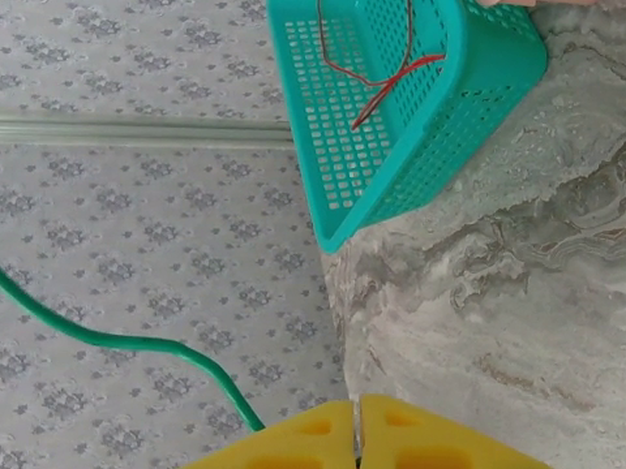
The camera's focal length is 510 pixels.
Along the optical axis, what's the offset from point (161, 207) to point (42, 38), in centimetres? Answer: -14.2 cm
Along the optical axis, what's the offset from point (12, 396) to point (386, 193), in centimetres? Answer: -26.4 cm
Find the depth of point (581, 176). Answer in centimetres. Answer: 31.4 cm
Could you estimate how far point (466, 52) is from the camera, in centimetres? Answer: 26.0 cm
